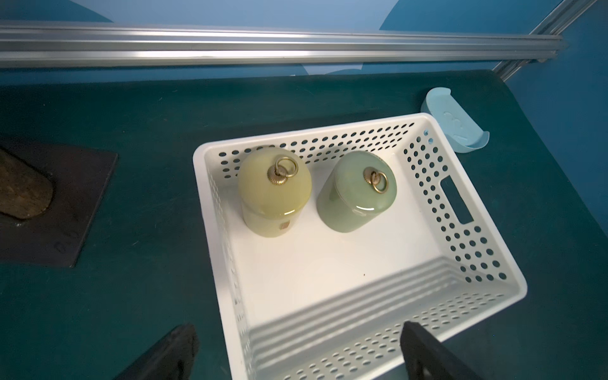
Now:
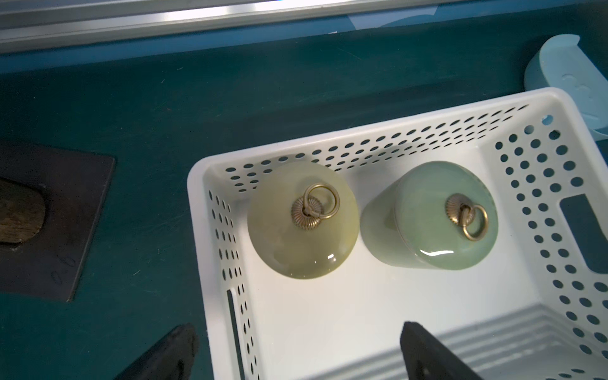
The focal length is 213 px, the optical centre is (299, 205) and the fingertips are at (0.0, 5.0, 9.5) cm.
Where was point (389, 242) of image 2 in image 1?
[335, 211]
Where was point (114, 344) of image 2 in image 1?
[113, 302]
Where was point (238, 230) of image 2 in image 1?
[224, 208]
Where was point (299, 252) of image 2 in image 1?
[274, 199]
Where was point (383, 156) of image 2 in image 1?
[330, 155]
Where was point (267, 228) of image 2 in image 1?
[253, 184]
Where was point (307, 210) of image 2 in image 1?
[278, 171]
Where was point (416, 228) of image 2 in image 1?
[348, 189]
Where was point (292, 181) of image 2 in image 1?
[268, 156]
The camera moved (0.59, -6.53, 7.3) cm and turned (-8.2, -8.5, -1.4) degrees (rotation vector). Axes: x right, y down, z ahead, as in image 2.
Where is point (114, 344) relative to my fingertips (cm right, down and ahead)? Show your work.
Match in image 1: (113, 302)
Lens distortion: small
Corrected for the turn = (113, 302) rotated by (8.2, 8.5, 1.4) degrees = (168, 256)
Disparity in y = 256 − 344 = -88 px
Pixels from centre = 256 − 205 = 51 px
Depth = (focal length × move down − pixels from centre × move ahead) ÷ disparity = (213 × (-6.53) − 51 × 7.3) ÷ (-88) = (-1390.89 − 372.3) ÷ (-88) = -1763.19 ÷ (-88) = 20.0 cm
Right of the camera ≈ -17.5 cm
Down from the camera ≈ 12.1 cm
From the fingertips = (right, down, depth) − fingertips = (-17.5, 12.1, 20.0) − (0.0, 5.0, 9.5) = (-17.5, 7.1, 10.5) cm
Between the fingers? no
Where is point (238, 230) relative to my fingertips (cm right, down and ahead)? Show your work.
Match in image 1: (224, 208)
Lens distortion: small
Corrected for the turn = (224, 208) rotated by (8.2, 8.5, 1.4) degrees = (258, 176)
Disparity in y = 176 − 230 = -54 px
Pixels from centre = 176 − 205 = -29 px
Depth = (focal length × move down − pixels from centre × move ahead) ÷ disparity = (213 × (-6.53) − (-29) × 7.3) ÷ (-54) = (-1390.89 − (-211.7)) ÷ (-54) = -1179.19 ÷ (-54) = 21.8 cm
Right of the camera ≈ -6.3 cm
Down from the camera ≈ 2.4 cm
From the fingertips = (right, down, depth) − fingertips = (-6.3, 2.4, 21.8) − (0.0, 5.0, 9.5) = (-6.3, -2.6, 12.3) cm
Between the fingers? no
